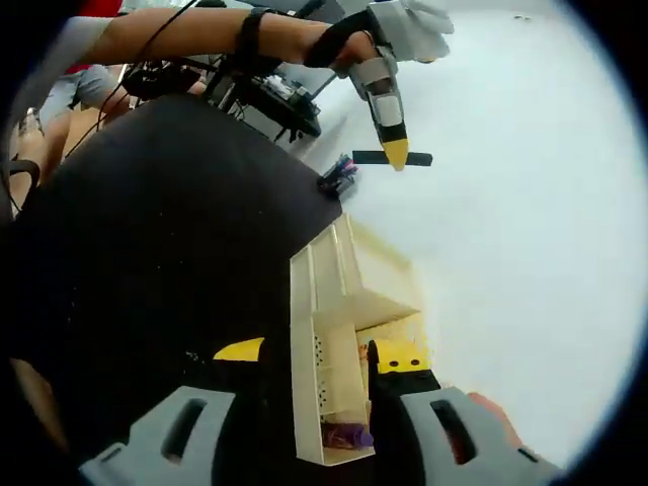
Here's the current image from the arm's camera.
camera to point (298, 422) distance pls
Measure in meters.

0.207 meters

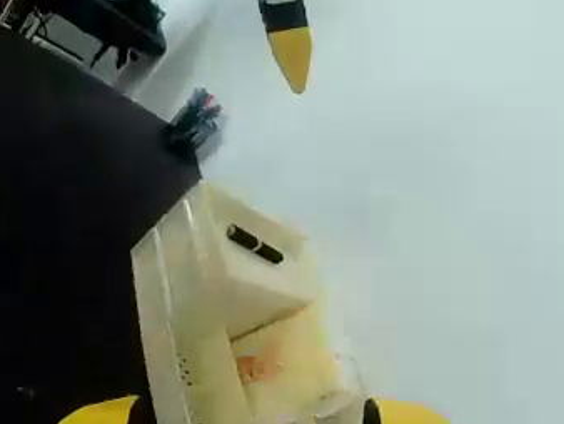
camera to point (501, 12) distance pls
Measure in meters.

0.462 meters

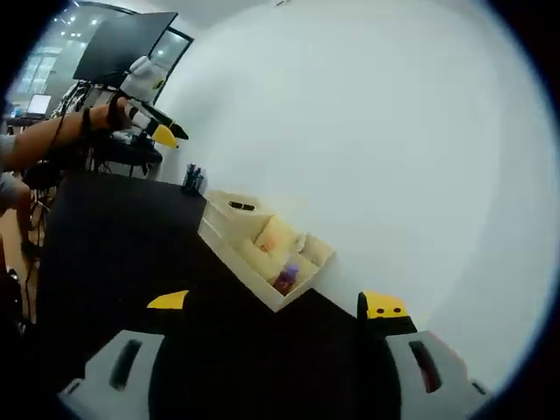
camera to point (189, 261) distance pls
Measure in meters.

0.408 meters

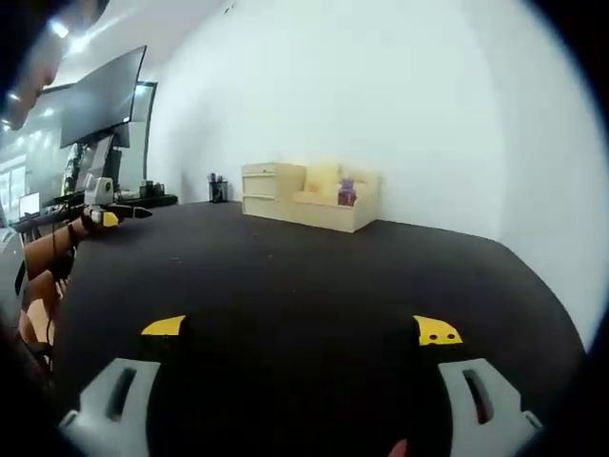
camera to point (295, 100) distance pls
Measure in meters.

0.649 meters

